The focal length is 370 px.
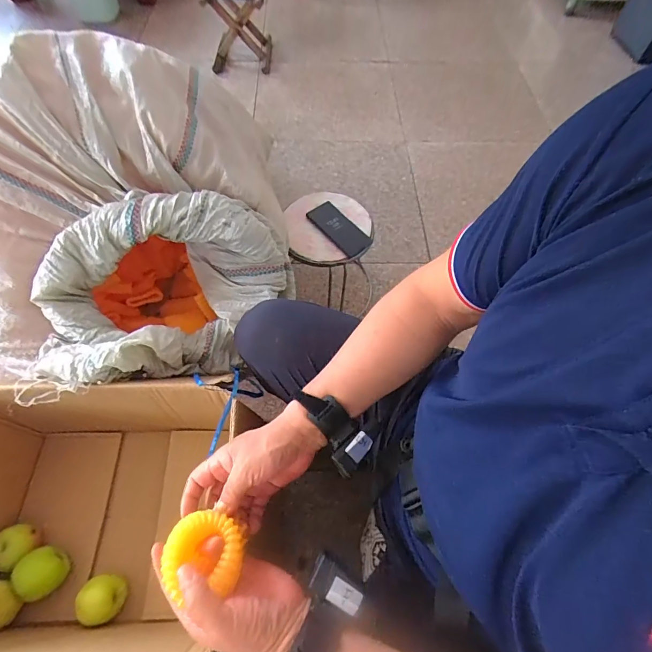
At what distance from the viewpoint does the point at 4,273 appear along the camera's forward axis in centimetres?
60.3

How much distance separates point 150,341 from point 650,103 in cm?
56.6

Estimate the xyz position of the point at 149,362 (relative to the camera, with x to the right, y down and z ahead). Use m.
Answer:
(-0.268, 0.056, 0.568)

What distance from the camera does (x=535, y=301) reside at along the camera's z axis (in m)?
0.24

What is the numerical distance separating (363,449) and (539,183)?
1.010ft

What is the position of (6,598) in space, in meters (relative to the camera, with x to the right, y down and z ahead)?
(-0.462, 0.393, 0.539)

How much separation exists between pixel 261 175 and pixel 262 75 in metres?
2.10

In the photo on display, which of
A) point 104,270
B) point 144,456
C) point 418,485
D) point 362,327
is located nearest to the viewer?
point 418,485

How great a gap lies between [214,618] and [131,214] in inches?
20.91

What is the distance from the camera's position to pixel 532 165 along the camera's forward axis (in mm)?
280

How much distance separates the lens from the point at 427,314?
40.8cm

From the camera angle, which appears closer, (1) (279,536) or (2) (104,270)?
(2) (104,270)

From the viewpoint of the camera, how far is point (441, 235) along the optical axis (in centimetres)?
125.3

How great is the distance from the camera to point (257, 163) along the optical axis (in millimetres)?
778

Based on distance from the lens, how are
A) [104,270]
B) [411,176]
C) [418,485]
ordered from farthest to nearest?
[411,176] > [104,270] > [418,485]

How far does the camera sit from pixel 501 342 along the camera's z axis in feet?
0.90

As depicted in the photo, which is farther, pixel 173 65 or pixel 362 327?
pixel 173 65

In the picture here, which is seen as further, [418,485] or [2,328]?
[2,328]

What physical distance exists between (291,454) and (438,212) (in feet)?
3.79

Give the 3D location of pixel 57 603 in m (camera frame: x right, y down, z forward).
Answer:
(-0.414, 0.426, 0.574)

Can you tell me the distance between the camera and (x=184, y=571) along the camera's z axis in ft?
1.08

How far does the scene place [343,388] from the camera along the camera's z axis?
0.42m

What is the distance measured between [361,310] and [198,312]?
0.50 m
